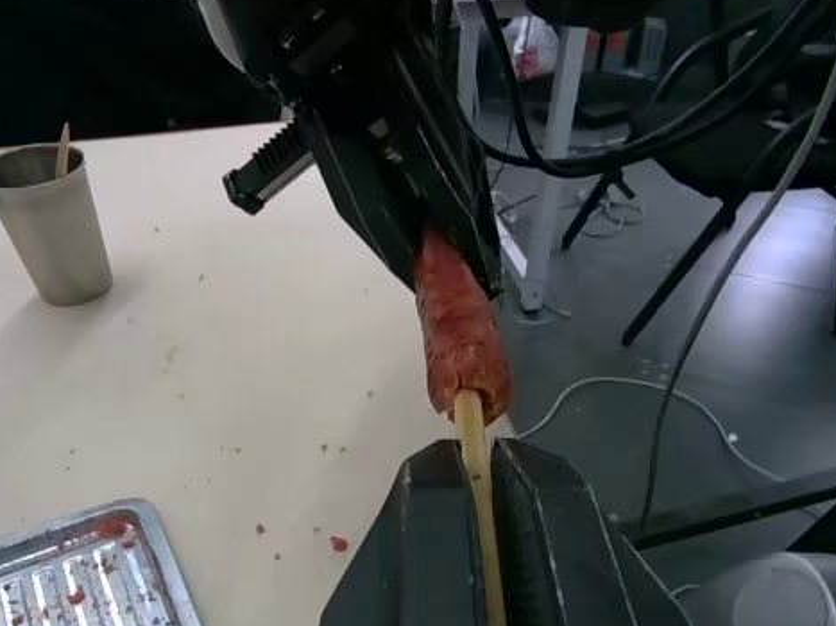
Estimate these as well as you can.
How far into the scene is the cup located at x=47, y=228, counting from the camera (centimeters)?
about 41.6 centimeters
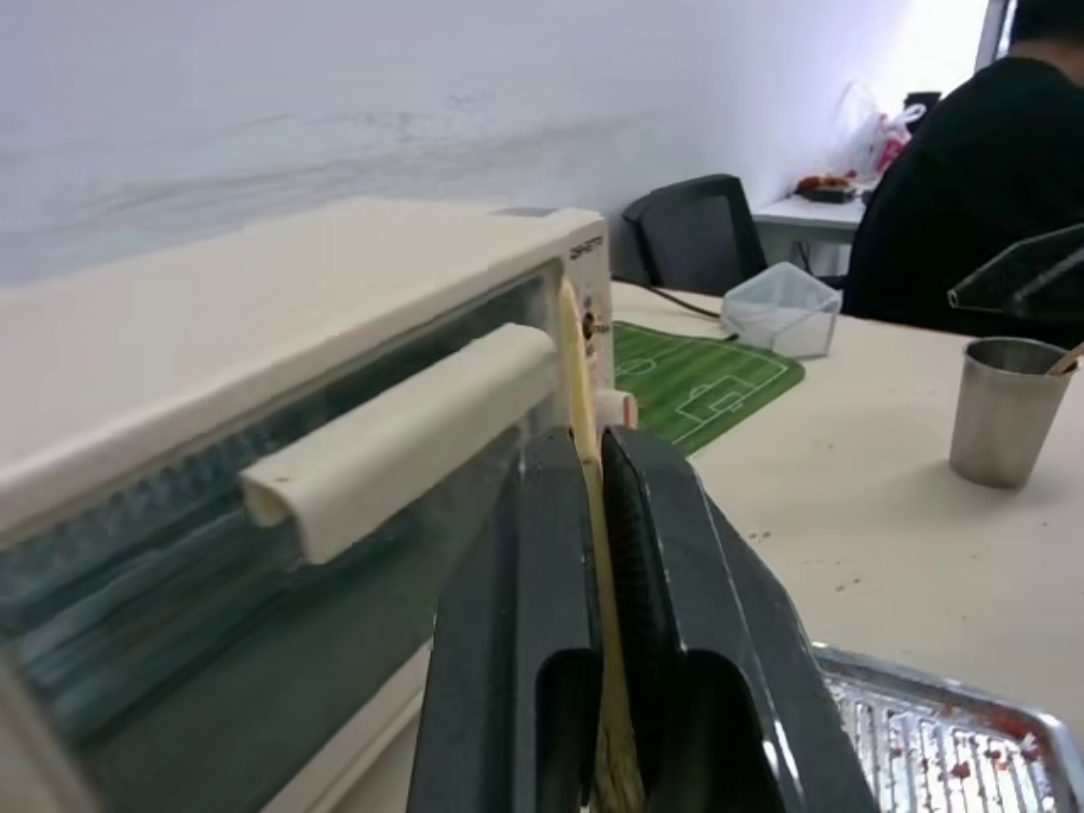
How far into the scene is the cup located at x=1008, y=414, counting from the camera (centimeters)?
about 40.2 centimeters
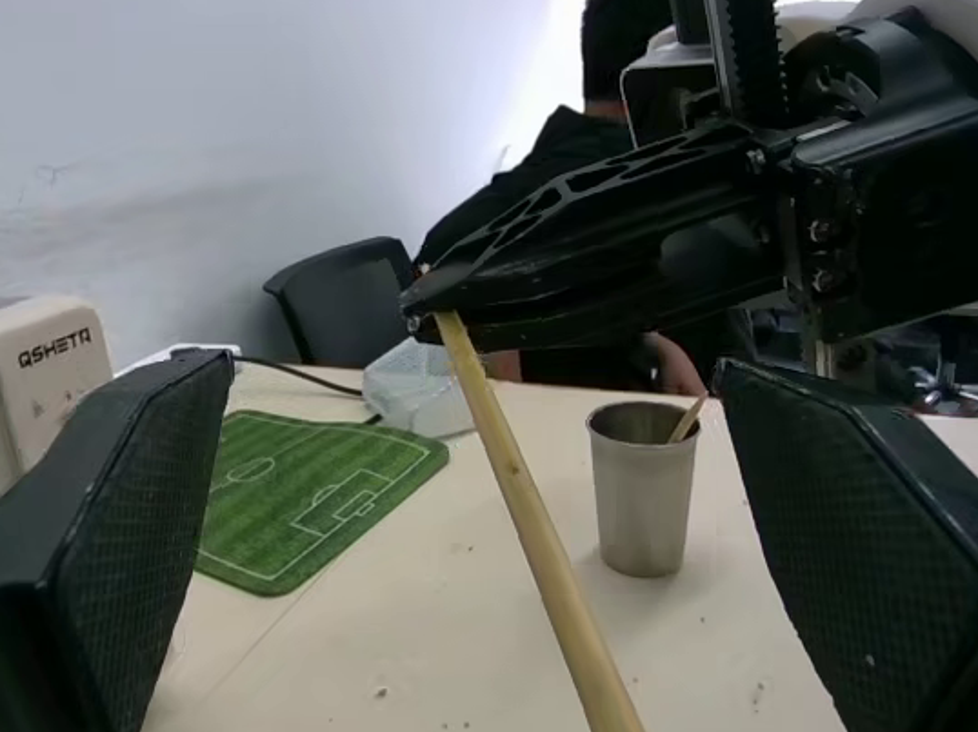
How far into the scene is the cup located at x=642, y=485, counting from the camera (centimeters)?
about 37.7 centimeters
